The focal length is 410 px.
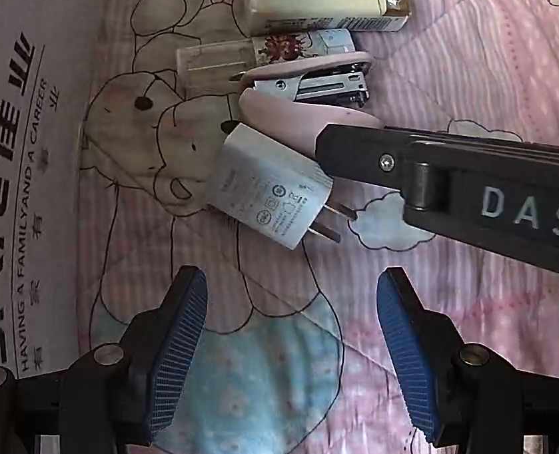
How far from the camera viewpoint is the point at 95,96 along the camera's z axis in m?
0.166

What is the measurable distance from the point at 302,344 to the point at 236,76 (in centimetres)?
12.3

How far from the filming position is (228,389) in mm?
168

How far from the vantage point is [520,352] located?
189mm

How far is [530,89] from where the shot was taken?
202mm

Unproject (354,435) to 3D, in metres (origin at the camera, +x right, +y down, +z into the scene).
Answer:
(0.034, 0.100, 0.175)

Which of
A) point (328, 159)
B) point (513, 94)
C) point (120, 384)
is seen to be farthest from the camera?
point (513, 94)

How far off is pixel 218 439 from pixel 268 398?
3.1cm

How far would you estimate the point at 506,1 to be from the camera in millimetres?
204

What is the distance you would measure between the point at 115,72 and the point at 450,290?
0.619 feet

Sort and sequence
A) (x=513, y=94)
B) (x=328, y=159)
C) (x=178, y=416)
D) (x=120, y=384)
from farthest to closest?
(x=513, y=94), (x=178, y=416), (x=328, y=159), (x=120, y=384)

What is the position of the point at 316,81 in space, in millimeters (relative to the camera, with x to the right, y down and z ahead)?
(17, -65, 176)

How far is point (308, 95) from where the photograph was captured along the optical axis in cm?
17.5

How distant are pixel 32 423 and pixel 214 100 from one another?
0.482 feet

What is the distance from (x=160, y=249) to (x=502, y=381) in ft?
0.450

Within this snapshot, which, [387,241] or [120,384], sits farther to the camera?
[387,241]

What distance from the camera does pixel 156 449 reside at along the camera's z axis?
161 mm

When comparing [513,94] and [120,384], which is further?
[513,94]

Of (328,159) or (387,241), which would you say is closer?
(328,159)

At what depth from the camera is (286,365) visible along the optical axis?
6.78 inches

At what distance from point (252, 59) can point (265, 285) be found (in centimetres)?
10.2

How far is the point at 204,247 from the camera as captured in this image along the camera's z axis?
0.170 meters

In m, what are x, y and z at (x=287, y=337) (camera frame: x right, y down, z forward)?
(0.003, 0.048, 0.173)
